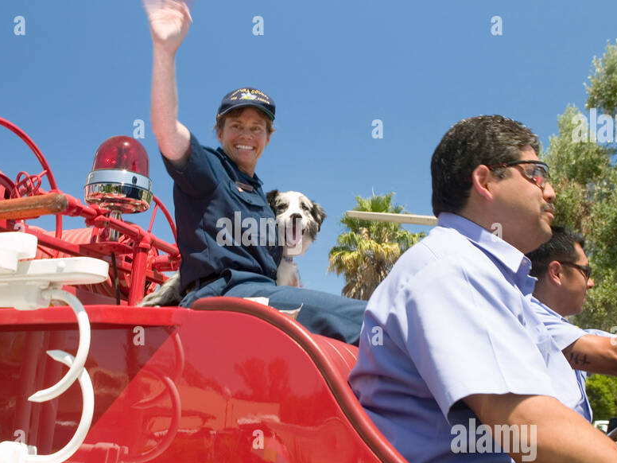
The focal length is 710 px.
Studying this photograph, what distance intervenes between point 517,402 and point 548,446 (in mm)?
106

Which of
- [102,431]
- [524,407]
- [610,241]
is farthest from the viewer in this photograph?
[610,241]

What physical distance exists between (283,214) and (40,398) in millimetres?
2018

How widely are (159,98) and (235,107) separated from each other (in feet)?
1.97

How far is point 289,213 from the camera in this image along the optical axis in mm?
3457

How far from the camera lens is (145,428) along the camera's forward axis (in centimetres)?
190

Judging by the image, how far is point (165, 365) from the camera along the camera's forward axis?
191cm

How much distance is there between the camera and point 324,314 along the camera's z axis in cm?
239

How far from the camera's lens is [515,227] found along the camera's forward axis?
2.05 metres

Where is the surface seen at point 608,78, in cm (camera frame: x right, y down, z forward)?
(694, -353, 1717)

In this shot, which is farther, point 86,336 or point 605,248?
point 605,248

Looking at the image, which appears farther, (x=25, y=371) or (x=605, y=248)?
(x=605, y=248)

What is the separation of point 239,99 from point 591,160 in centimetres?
1541

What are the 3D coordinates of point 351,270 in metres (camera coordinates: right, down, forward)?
(1.32, 1.22, 21.85)

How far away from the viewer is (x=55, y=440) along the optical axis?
204cm

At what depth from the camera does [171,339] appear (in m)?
1.93

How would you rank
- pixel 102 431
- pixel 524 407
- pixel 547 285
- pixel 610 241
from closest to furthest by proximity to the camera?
1. pixel 524 407
2. pixel 102 431
3. pixel 547 285
4. pixel 610 241

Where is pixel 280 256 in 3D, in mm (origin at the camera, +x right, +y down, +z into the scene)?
(-136, 120, 3353)

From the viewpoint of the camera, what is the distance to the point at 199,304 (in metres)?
1.97

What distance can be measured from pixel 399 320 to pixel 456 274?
0.17 m

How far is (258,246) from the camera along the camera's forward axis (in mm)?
2795

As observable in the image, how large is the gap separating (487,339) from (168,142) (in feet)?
4.40

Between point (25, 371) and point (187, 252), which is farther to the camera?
point (187, 252)
